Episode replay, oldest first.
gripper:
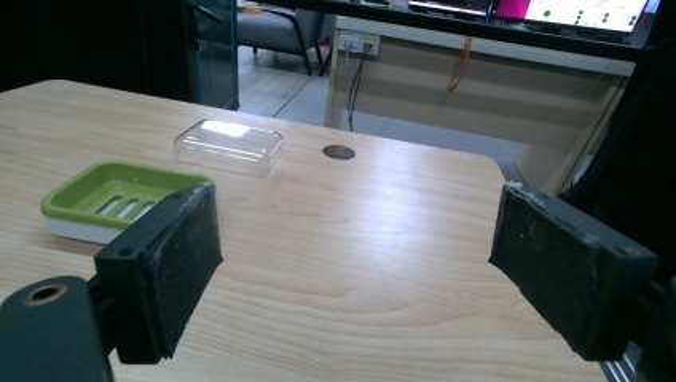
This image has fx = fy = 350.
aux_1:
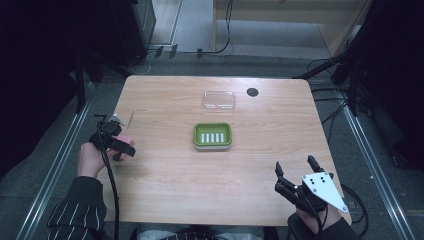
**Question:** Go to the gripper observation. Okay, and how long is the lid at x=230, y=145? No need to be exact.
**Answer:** Around 13 cm, longest side.

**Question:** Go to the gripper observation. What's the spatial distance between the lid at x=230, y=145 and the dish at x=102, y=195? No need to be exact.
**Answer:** ~15 cm

